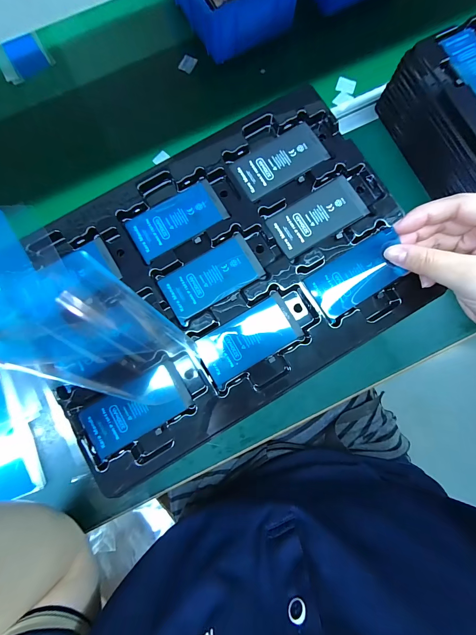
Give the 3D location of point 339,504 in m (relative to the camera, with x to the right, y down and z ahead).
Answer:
(0.085, 0.157, 0.232)

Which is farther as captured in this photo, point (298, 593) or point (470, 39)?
point (470, 39)

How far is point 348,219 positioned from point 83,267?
0.786 ft

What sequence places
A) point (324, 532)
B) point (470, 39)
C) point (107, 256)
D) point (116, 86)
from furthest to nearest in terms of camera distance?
point (116, 86) → point (470, 39) → point (107, 256) → point (324, 532)

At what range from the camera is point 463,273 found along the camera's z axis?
0.601 ft

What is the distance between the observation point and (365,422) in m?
0.385

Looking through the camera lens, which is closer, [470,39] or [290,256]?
[290,256]

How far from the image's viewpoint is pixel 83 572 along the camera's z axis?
0.835ft

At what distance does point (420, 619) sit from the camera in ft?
0.494

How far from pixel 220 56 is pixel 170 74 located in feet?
0.370

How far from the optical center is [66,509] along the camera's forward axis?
1.003 ft

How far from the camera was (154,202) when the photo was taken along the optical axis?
249 millimetres

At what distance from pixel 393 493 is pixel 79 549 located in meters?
0.297

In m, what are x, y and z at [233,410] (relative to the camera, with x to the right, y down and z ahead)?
(-0.004, 0.075, 0.221)

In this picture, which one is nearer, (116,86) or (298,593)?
(298,593)

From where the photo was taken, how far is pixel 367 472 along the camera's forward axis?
289mm

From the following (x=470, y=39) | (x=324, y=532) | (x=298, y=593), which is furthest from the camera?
(x=470, y=39)

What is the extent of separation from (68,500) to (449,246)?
453mm

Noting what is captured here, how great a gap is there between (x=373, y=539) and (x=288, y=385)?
117mm

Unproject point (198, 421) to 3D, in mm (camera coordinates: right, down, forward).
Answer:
(-32, 83, 219)

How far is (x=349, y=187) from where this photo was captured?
0.246 metres

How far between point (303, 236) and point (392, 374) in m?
0.203

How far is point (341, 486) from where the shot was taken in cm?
26.0
